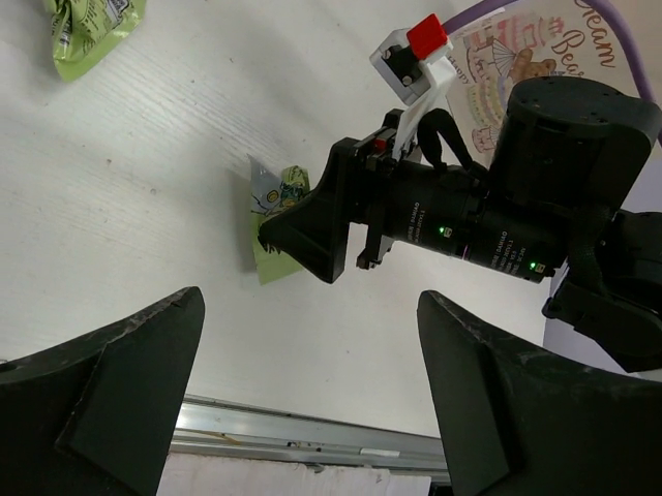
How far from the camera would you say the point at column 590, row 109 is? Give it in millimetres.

195 millimetres

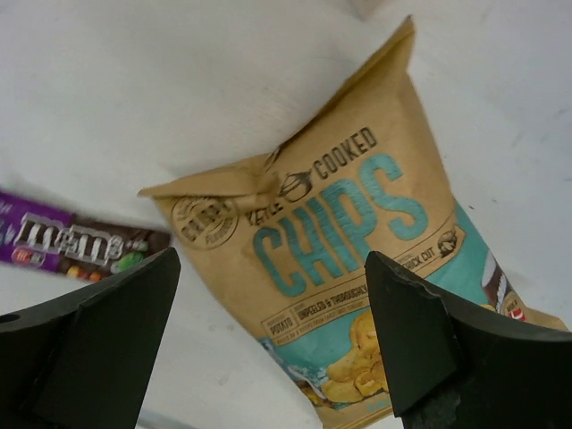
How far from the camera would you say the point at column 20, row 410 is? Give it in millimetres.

65 millimetres

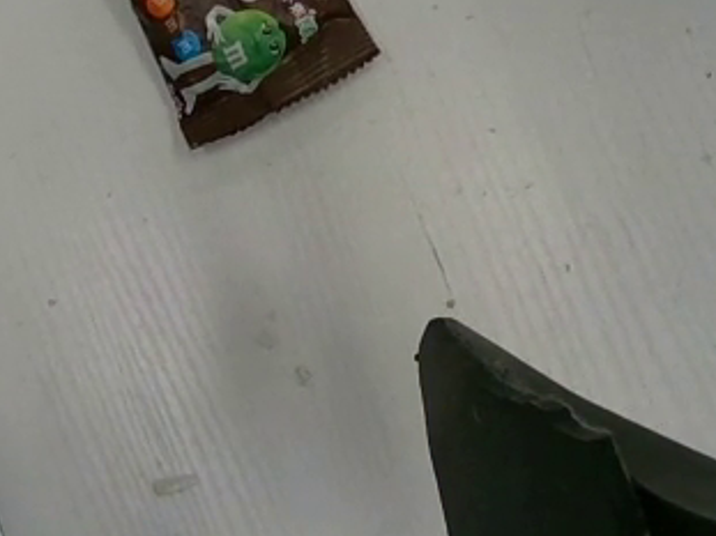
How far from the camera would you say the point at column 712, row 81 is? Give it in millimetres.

273 millimetres

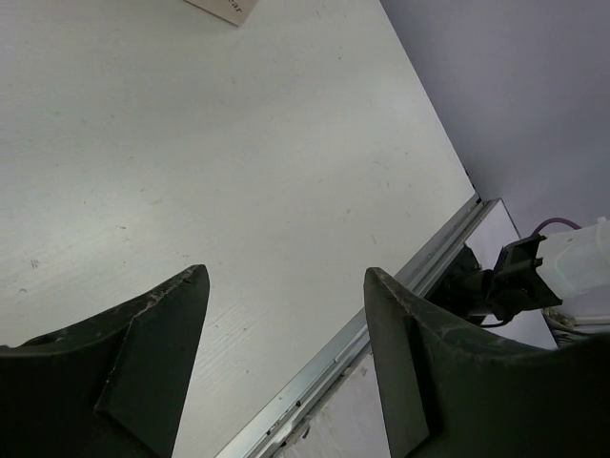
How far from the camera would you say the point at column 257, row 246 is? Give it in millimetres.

377 millimetres

